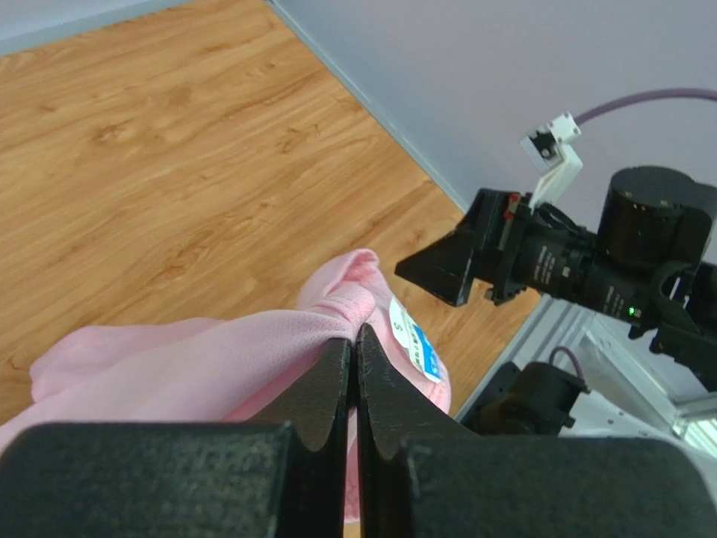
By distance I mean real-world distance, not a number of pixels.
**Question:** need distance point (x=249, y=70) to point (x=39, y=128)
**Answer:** 0.296 m

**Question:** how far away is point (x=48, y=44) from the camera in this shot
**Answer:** 0.614 m

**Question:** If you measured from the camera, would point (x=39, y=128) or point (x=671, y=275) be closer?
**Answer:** point (x=671, y=275)

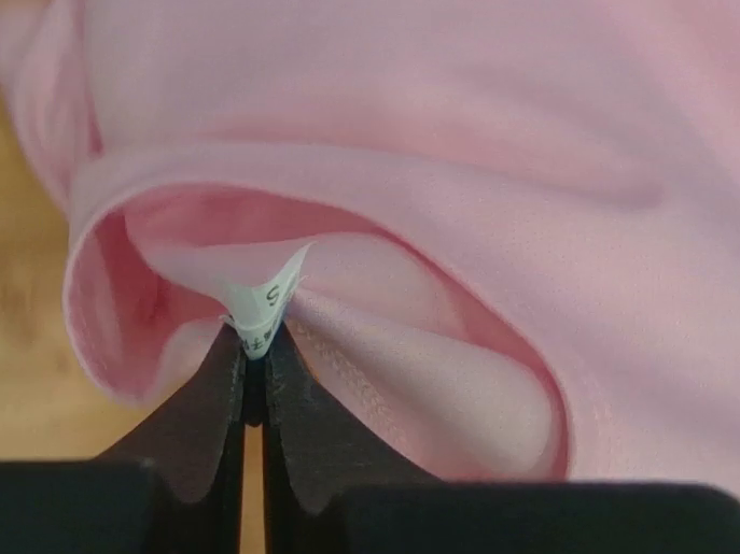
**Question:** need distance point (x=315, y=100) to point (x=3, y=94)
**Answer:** 0.162 m

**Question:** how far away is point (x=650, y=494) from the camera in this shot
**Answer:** 0.036 m

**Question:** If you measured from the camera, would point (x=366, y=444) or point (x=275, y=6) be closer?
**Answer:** point (x=366, y=444)

